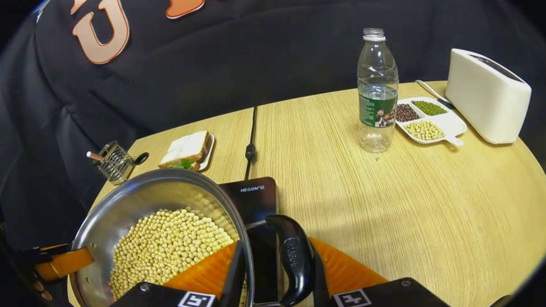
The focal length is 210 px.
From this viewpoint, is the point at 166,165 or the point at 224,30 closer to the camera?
the point at 166,165

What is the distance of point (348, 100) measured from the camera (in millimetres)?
458

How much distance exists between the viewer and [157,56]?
466 mm

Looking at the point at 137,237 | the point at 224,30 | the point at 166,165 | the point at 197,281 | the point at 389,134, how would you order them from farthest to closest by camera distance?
the point at 224,30, the point at 166,165, the point at 389,134, the point at 137,237, the point at 197,281

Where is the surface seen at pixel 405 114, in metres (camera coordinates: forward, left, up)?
(0.350, -0.275, 0.093)

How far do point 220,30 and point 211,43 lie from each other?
0.052 meters

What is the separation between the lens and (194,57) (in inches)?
19.28

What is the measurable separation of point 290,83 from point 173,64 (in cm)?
35.6

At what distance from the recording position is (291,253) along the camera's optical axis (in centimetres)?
11.3

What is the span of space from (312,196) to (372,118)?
157 mm

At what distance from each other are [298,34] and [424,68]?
441mm

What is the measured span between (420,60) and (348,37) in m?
0.269

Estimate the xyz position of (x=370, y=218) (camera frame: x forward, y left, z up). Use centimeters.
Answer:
(22.7, -12.4, -9.3)

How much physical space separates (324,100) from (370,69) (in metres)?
0.264

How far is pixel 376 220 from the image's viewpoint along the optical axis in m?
0.221

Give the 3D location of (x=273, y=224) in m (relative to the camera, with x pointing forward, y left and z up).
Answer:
(0.150, 0.000, -0.063)

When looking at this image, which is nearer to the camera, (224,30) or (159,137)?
(224,30)

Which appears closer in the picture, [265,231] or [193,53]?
[265,231]

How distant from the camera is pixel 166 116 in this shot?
0.631 m

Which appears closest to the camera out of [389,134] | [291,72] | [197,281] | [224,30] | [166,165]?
[197,281]

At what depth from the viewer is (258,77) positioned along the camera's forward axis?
0.548 m

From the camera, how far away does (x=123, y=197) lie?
0.206 metres

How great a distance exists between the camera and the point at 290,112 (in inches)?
18.75
